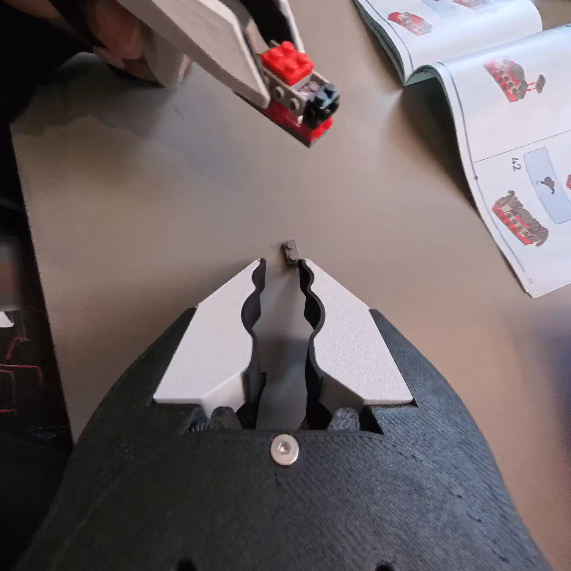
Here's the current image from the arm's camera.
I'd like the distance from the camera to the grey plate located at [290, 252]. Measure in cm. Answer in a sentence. In this image, the depth of the grey plate located at [290, 252] is roughly 15.8 centimeters.
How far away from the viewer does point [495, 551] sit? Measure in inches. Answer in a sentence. In camera coordinates, point [495, 551] has a depth of 1.5 inches.
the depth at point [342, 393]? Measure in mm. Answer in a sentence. Relative to the camera, point [342, 393] sits at a depth of 67 millimeters.
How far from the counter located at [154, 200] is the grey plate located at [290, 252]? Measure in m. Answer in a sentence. The straight-line distance between the grey plate located at [290, 252] and the counter located at [154, 200] is 0.100 meters.
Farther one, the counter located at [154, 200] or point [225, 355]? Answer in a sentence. When the counter located at [154, 200] and point [225, 355] are compared by camera distance, the farther is the counter located at [154, 200].
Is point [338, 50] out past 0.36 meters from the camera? No.
